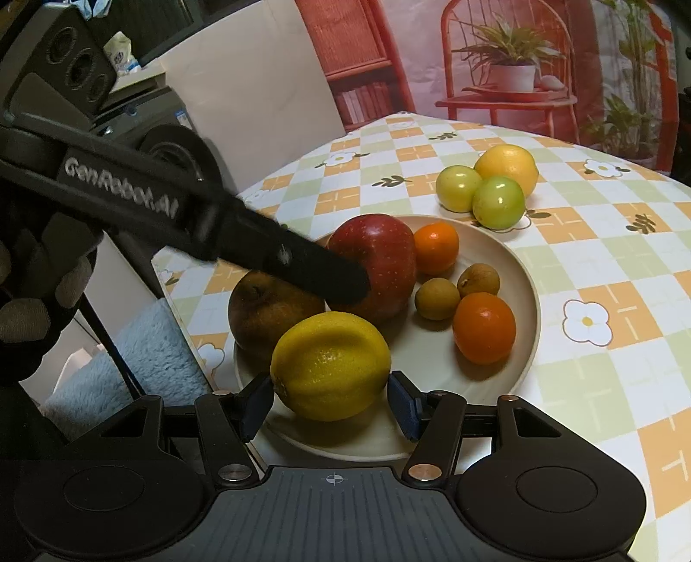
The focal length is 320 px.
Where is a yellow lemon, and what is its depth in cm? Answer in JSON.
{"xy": [329, 369], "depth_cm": 12.4}
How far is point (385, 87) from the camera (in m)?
0.726
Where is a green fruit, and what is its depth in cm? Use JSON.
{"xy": [500, 199], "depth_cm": 22.6}
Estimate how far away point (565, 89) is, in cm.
58.9
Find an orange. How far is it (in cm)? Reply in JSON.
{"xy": [483, 320], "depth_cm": 15.6}
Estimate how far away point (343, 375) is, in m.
0.124
